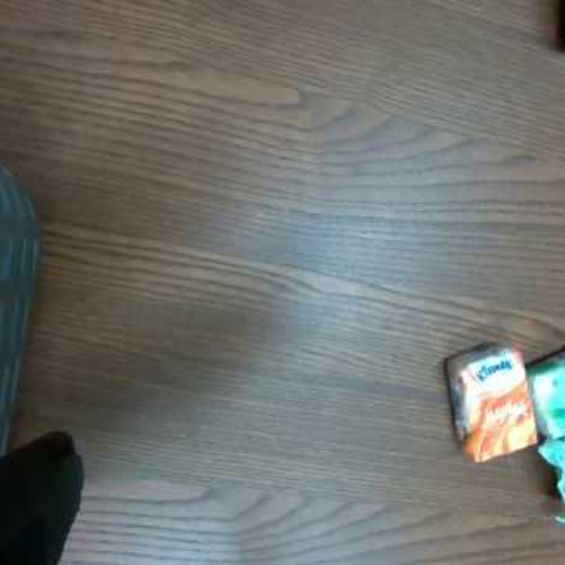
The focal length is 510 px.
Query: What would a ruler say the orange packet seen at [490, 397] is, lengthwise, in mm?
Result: It comes to about 78 mm.
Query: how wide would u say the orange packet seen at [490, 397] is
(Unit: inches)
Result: 2.2 in or so.
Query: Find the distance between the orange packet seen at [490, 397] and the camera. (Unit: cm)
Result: I'd estimate 36.1 cm.
